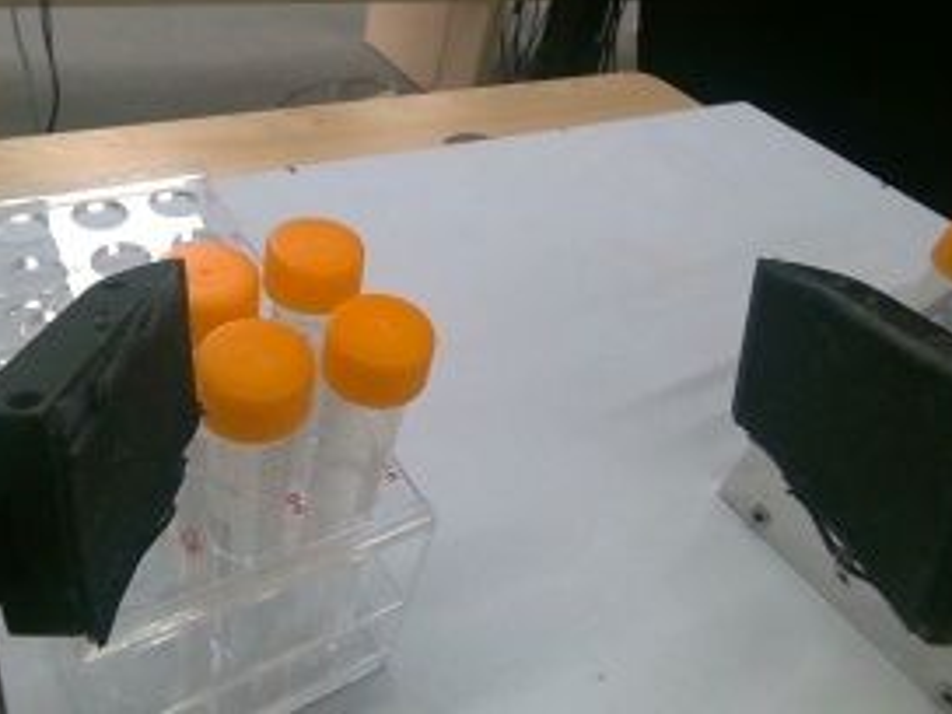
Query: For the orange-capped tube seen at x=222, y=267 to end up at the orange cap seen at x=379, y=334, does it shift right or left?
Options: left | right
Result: right
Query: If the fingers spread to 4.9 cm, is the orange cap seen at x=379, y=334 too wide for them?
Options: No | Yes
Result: No
